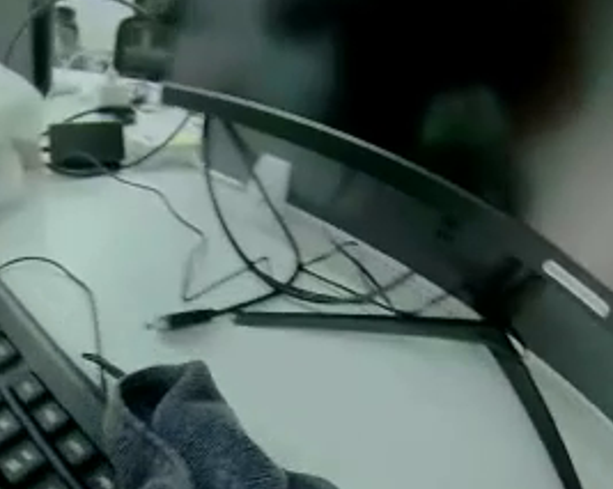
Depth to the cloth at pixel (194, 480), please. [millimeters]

76 mm.

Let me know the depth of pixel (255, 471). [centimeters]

8.3 cm.

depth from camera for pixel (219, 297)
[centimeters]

23.6 cm.

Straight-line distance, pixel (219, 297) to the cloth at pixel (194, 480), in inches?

6.5 in.

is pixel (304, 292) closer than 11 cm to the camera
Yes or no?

No.

